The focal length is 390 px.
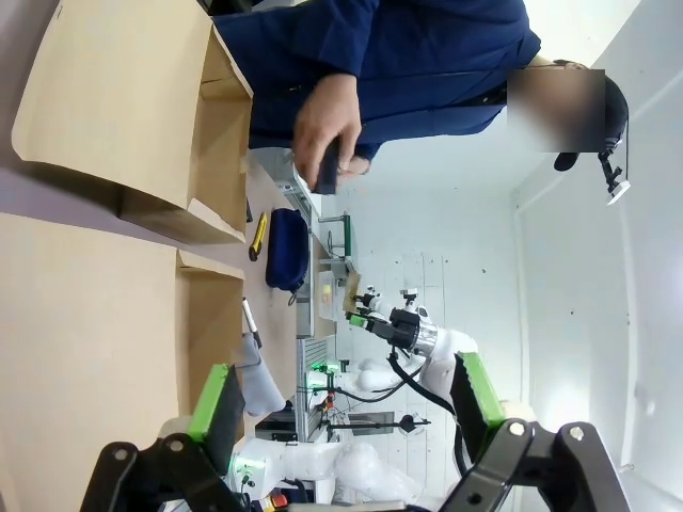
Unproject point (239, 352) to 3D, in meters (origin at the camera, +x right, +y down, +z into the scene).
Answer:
(-0.142, 0.126, 0.516)

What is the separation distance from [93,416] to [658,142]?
247.5 cm

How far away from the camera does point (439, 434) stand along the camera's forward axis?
10.943ft

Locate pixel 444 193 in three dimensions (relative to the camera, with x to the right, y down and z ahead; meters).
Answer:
(1.075, -0.711, 3.899)

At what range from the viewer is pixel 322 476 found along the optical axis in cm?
93.5

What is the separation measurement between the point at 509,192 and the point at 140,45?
13.453ft

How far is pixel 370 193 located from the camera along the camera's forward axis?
12.976 feet

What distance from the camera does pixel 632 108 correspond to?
68.85 inches

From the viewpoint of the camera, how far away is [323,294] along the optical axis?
2.19 metres

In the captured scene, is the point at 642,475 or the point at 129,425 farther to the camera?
the point at 642,475

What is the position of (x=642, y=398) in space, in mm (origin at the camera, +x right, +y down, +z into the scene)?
(1731, 785, 1634)

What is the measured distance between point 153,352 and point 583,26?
2720 mm

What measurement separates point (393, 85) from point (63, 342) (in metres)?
0.60

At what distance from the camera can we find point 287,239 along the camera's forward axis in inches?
37.98

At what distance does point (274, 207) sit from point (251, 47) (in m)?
0.45

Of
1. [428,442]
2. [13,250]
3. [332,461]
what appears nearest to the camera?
[13,250]

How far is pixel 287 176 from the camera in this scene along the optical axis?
4.596 feet

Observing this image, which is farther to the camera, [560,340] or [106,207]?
[560,340]

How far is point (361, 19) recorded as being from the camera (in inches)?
19.04

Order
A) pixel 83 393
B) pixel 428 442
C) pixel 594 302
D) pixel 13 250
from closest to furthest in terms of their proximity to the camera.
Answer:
1. pixel 13 250
2. pixel 83 393
3. pixel 594 302
4. pixel 428 442

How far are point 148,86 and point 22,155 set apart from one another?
0.14m

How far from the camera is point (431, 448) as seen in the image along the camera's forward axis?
332.0 cm

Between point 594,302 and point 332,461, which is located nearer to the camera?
point 332,461
